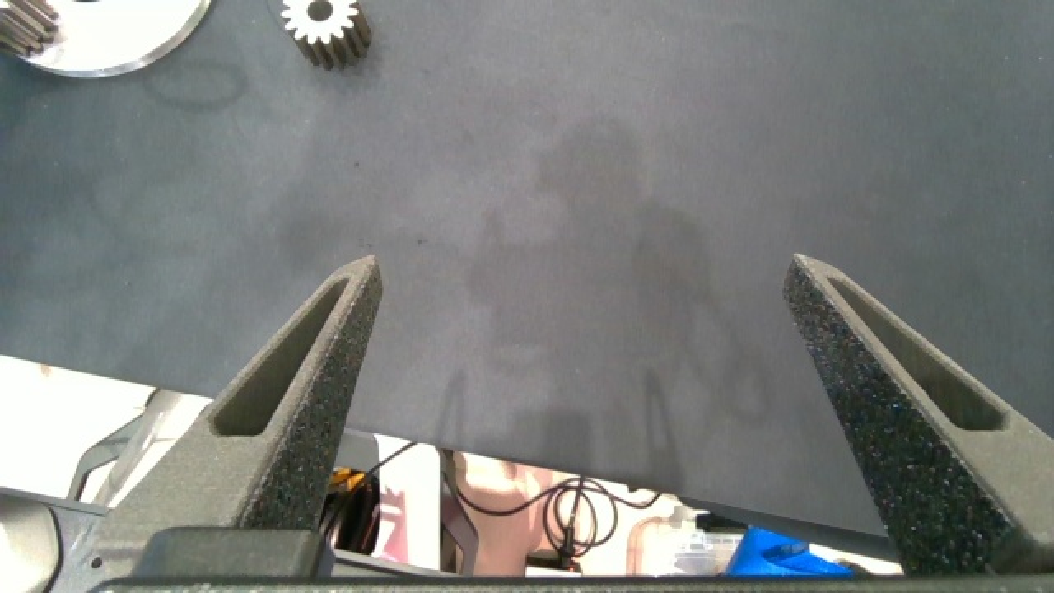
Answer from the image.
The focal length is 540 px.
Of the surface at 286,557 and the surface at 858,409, the surface at 286,557 is higher.
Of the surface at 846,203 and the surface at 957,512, the surface at 957,512 is higher.
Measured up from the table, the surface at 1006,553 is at 8.5 inches.
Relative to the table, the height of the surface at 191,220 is 0.0 inches.
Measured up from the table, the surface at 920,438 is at 8.1 inches.
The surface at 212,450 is 8.3 inches above the table.
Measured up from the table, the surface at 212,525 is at 8.6 inches.
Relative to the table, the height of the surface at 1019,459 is 8.4 inches.
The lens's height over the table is 11.3 inches.
